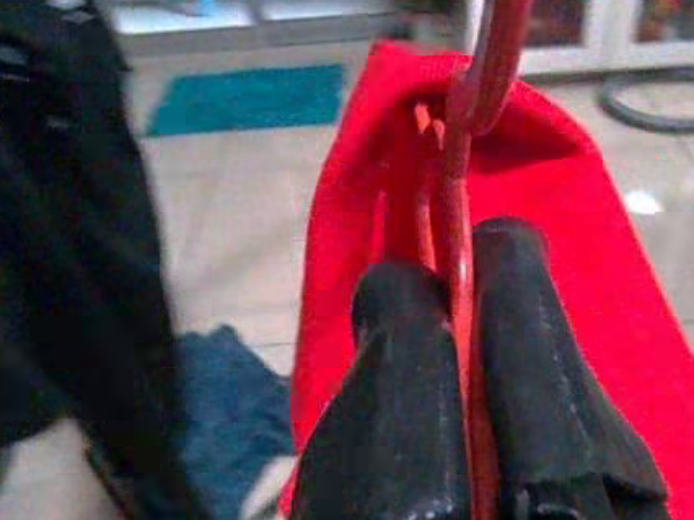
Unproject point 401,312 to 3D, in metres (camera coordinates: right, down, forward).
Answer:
(0.006, 0.006, 0.076)

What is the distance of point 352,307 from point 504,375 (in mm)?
26

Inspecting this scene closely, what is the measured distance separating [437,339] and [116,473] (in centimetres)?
71.2

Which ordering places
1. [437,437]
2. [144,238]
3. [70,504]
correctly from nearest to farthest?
1. [437,437]
2. [144,238]
3. [70,504]

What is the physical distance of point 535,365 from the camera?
6.7 centimetres

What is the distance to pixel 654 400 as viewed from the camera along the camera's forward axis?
114 millimetres

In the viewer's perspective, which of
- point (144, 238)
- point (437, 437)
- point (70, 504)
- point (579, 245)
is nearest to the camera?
point (437, 437)

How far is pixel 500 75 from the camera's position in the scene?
0.073 meters

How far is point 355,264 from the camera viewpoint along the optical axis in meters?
0.147

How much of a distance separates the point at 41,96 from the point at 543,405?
20.65 inches

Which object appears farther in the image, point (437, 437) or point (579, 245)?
point (579, 245)

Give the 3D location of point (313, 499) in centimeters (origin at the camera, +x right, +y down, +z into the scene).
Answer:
(-0.3, 2.2, 6.3)

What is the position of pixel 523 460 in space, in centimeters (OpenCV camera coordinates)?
(1.6, 1.8, 6.0)

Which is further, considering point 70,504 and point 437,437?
point 70,504

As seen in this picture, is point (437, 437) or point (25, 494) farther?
point (25, 494)

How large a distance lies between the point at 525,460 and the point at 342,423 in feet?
0.060

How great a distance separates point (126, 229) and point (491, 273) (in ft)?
1.965

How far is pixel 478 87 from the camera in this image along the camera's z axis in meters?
0.076

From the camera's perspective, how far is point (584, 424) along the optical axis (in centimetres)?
6.2

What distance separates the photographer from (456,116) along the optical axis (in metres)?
0.084

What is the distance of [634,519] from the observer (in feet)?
0.196

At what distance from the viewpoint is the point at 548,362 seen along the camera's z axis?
0.067m

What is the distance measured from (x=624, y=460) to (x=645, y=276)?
81 mm
